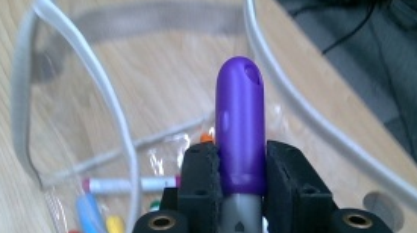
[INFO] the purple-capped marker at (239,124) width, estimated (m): 0.016
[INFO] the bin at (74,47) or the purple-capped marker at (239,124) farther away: bin
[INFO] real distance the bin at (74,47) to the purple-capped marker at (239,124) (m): 0.094
